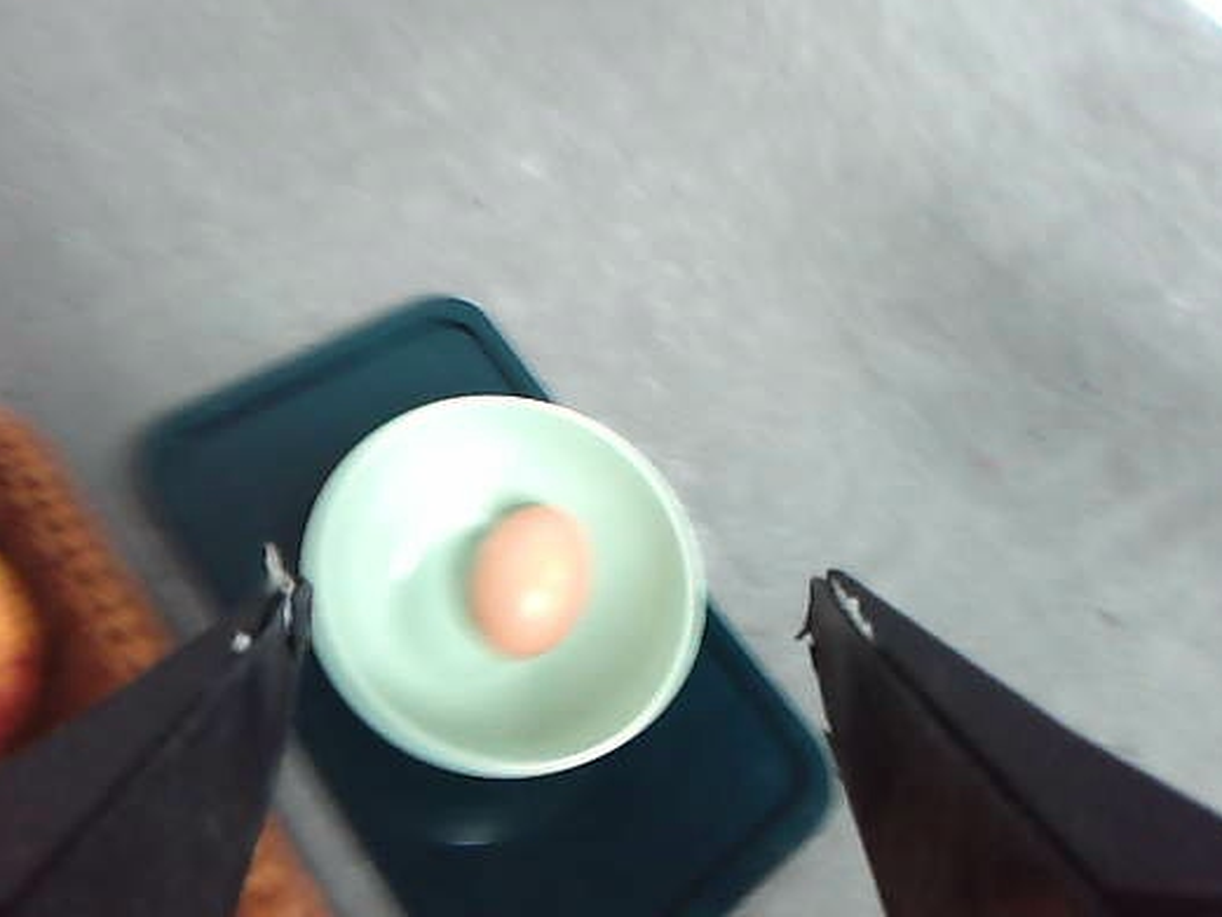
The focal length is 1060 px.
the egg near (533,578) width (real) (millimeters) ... 47
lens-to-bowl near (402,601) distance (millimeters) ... 410
